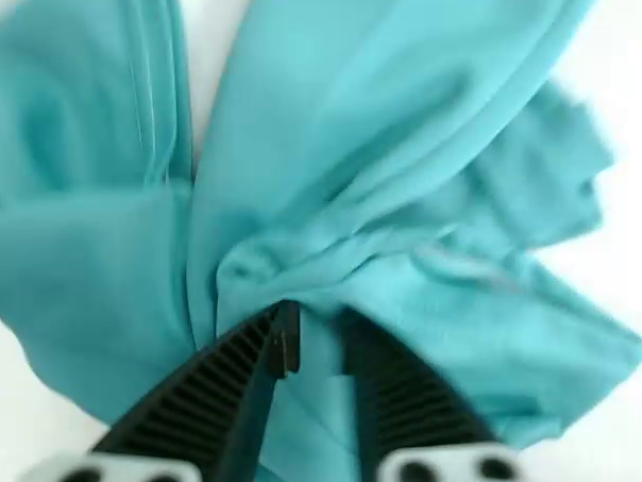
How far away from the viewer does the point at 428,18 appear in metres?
0.133

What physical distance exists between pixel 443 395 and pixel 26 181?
5.63 inches

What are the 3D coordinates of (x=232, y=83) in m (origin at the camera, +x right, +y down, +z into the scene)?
(-0.026, -0.046, 0.141)

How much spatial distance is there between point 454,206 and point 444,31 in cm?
4.9

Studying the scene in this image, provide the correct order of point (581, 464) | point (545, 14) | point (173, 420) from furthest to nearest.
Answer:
point (581, 464) > point (545, 14) > point (173, 420)

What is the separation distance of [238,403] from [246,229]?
0.065 meters

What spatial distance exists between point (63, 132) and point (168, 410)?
0.354 feet

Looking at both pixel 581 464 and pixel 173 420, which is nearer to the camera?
pixel 173 420

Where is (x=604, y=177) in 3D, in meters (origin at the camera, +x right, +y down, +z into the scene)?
(0.084, -0.019, 0.145)

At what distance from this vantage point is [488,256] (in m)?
0.150

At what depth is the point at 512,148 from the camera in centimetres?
14.2

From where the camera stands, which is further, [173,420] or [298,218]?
[298,218]

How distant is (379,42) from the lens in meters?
0.134

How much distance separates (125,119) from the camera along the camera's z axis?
15.2 cm

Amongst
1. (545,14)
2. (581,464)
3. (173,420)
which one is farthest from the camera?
(581,464)

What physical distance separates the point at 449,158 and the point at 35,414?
190mm

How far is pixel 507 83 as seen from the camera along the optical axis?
5.30 inches

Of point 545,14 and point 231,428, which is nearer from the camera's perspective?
point 231,428

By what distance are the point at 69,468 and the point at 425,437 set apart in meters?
0.057

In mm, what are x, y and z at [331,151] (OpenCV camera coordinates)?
(3, -26, 142)

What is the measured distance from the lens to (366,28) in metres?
0.133

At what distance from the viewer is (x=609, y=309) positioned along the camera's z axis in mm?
159

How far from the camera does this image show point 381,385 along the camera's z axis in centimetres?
9.9
